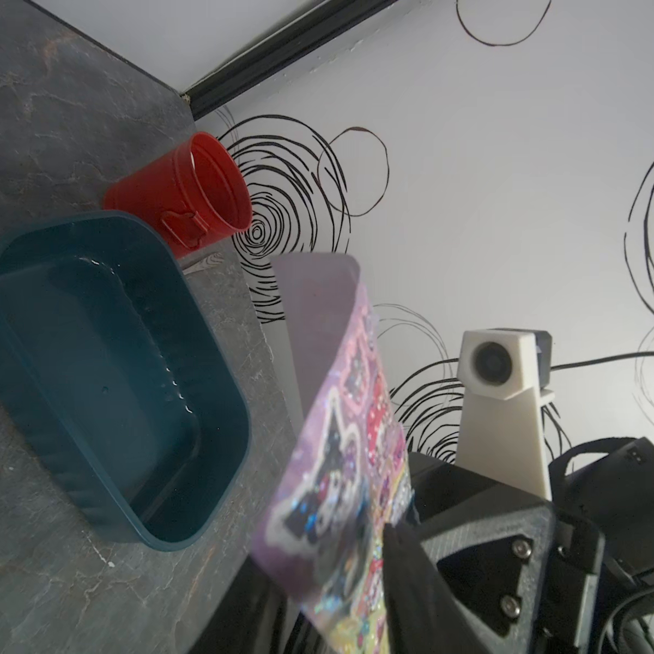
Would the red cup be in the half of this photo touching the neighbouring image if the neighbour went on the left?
Yes
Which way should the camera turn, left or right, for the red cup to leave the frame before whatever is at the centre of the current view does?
Right
